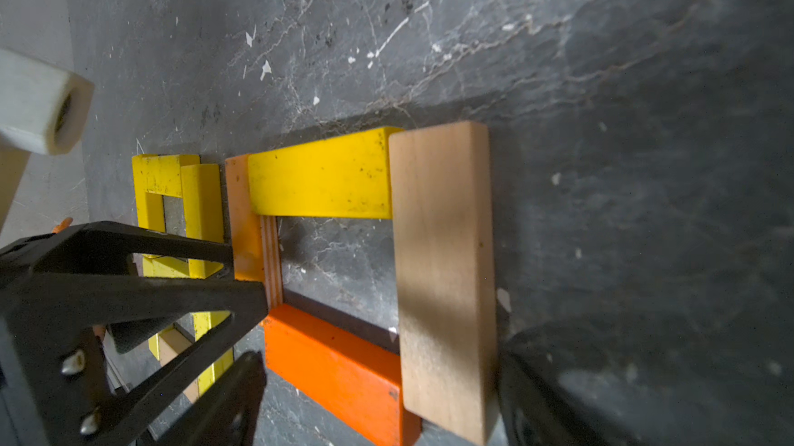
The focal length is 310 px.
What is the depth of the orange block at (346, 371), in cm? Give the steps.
Physical size ≈ 3.5 cm
Edges: (322, 405), (368, 342)
Apparent size = sqrt((368 - 322)^2 + (405 - 342)^2) = 78 px
Depth = focal length * physical size / apparent size = 310 * 3.5 / 78 = 13.9 cm
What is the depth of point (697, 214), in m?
0.07
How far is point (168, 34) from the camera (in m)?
0.25
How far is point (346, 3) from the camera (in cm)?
12.8
